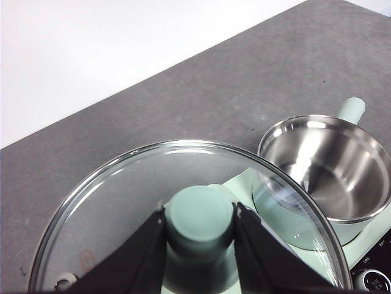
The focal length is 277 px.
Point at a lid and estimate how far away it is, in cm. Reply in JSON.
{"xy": [122, 202], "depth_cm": 16.6}
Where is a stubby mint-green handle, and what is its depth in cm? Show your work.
Location: (349, 110)
Edge pixels: (343, 104), (362, 115)
Apparent size = √((362 - 343)² + (115 - 104)²) = 22 px
Physical size ≈ 3.2 cm
Depth = focal length · physical size / apparent size = 277 · 3.2 / 22 = 40.3 cm
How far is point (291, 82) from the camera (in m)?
0.641
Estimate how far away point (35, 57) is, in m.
0.500
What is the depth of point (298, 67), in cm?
67.6
